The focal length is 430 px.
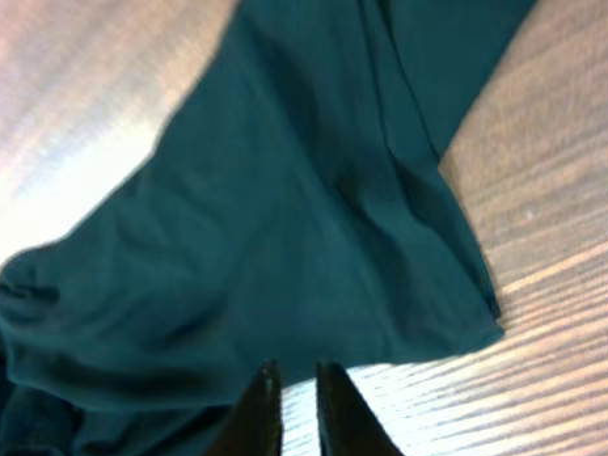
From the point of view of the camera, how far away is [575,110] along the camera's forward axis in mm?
188

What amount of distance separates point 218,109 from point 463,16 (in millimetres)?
145

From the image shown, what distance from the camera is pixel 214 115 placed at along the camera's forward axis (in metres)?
0.262

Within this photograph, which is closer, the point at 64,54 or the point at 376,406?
the point at 376,406

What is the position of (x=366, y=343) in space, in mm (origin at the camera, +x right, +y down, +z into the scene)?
(36, 66, 244)

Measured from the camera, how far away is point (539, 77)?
0.626ft

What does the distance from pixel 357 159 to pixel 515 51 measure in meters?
0.089

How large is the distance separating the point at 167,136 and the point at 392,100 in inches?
5.82

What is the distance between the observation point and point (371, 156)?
22.5 cm

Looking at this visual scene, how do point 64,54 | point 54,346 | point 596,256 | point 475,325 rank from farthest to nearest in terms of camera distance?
point 54,346 → point 64,54 → point 475,325 → point 596,256

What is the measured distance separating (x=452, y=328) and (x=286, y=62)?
17.0 cm

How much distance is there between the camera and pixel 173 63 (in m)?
0.268

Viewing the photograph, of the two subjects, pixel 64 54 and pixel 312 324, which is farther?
pixel 64 54

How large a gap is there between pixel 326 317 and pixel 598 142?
163mm

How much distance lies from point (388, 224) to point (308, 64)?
0.320ft

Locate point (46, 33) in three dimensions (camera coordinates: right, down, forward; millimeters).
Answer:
(-188, -142, 308)

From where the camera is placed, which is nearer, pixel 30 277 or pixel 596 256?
pixel 596 256

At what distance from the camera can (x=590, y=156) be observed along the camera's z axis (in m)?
0.188

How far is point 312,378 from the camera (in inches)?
10.41

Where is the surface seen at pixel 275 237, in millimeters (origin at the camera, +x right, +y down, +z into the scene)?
(-17, 6, 259)

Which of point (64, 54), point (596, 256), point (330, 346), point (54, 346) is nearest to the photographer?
point (596, 256)

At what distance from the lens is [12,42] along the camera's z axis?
1.063ft

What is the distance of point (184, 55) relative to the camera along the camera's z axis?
0.264 metres
